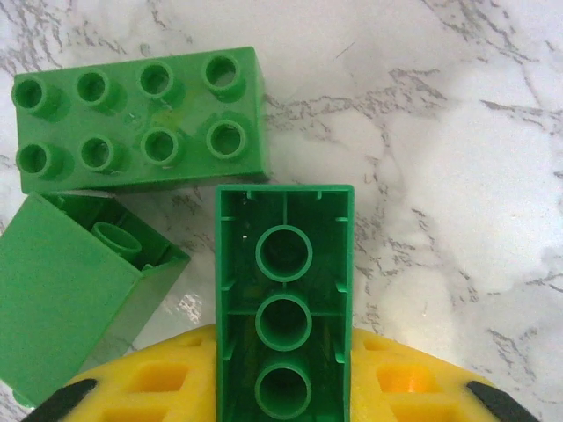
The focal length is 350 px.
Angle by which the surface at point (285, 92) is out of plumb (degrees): 90
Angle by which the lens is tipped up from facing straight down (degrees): 4
